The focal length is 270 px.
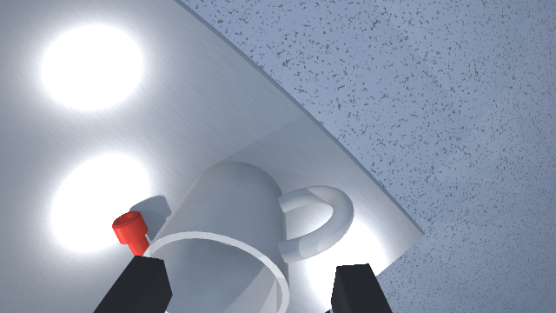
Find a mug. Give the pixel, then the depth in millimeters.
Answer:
[245, 223], 102 millimeters

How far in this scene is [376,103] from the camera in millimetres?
913

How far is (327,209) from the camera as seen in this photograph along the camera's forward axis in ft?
0.579

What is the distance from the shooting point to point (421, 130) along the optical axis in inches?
37.07

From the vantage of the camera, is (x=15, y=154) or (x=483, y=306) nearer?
(x=15, y=154)

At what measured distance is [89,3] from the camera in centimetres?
13.2

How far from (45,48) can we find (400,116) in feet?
3.343

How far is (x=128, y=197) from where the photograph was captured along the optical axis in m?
0.175

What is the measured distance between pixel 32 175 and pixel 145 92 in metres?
0.154

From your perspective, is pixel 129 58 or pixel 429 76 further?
pixel 429 76

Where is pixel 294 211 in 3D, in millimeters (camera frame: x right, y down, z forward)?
(11, 37, 177)

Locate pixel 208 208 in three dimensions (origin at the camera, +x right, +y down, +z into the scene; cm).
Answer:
(-2.9, 2.2, 10.7)

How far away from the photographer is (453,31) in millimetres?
819

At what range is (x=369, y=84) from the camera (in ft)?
2.929

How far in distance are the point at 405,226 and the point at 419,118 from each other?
895mm

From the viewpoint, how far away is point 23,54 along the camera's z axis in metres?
0.138

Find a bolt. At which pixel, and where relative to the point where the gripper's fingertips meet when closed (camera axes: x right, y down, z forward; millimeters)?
[132, 231], offset (-89, 3, 67)

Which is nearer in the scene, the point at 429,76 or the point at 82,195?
the point at 82,195

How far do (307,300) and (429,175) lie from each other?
100.6 centimetres
